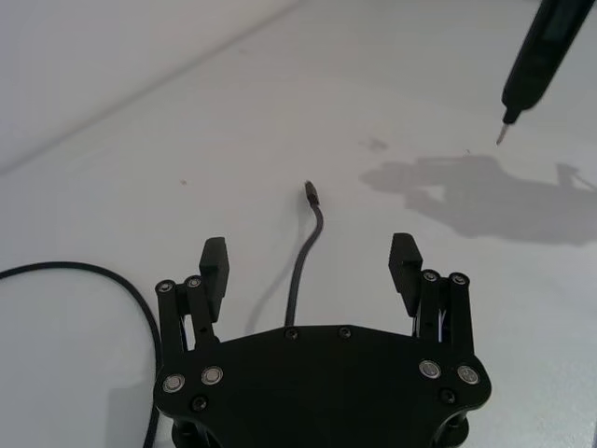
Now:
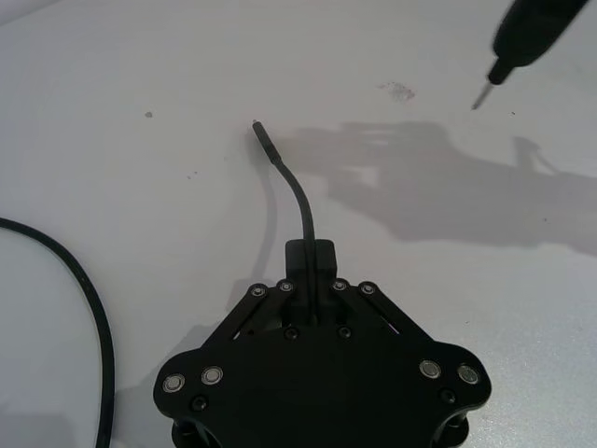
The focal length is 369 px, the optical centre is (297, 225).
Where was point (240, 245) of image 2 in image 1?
[275, 291]
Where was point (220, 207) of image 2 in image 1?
[260, 266]
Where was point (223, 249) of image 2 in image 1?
[263, 295]
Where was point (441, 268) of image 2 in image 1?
hidden
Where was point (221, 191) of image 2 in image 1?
[261, 255]
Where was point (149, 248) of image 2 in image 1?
hidden
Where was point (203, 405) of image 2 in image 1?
on the gripper
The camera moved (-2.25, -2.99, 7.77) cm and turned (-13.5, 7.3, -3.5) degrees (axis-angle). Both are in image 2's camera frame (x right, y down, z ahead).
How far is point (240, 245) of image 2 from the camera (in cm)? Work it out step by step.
In image 1: (275, 291)
Lens distortion: small
Without the rotation = (275, 291) rotated by (13.5, -7.3, 3.5) degrees = (226, 201)
Disparity in y = 201 - 245 = -44 px
Pixels from centre = 201 - 225 = -24 px
Depth = (focal length * move down - pixels from centre * move ahead) / disparity = (369 * (-2.99) - (-24) * 7.77) / (-44) = (-1103.31 - (-186.48)) / (-44) = -916.83 / (-44) = 20.8 cm
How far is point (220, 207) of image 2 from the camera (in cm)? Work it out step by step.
In image 1: (260, 266)
Lens distortion: small
Without the rotation = (260, 266) rotated by (13.5, -7.3, 3.5) degrees = (211, 175)
Disparity in y = 175 - 207 = -32 px
Pixels from centre = 175 - 225 = -50 px
Depth = (focal length * move down - pixels from centre * move ahead) / disparity = (369 * (-2.99) - (-50) * 7.77) / (-32) = (-1103.31 - (-388.5)) / (-32) = -714.81 / (-32) = 22.3 cm
